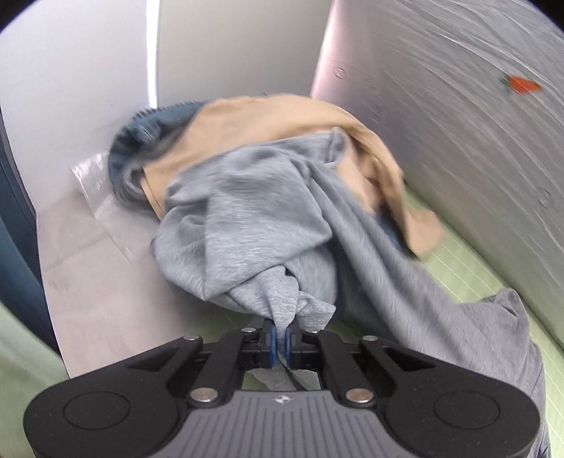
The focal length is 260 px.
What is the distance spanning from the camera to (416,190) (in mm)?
507

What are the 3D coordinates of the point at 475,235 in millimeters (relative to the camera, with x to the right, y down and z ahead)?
(372, -45, 413)

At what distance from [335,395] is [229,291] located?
0.308 feet

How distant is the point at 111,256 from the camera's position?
293 mm

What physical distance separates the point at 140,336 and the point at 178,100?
0.38 m

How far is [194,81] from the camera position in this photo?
0.37m

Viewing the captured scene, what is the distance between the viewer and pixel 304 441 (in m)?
0.04

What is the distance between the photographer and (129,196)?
1.071 ft

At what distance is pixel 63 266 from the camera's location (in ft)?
0.87

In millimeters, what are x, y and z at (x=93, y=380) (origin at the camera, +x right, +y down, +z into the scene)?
(-55, 35, 55)

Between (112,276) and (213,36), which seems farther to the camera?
(213,36)

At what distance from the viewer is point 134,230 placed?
0.32 metres

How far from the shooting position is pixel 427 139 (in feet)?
1.32

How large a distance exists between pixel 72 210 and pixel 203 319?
0.998 feet

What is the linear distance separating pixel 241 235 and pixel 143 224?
0.818 feet

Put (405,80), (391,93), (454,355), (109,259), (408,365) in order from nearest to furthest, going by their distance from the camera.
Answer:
(408,365) < (454,355) < (109,259) < (405,80) < (391,93)

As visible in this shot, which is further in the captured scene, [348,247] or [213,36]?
[213,36]

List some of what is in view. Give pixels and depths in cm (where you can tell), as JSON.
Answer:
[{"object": "white board", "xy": [105, 282], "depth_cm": 26.9}, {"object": "heather-grey garment", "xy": [254, 218], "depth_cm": 15.6}, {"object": "clear plastic bag", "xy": [102, 200]}, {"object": "tan garment", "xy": [282, 123], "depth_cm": 28.5}, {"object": "green lined mat", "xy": [469, 271], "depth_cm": 39.7}]
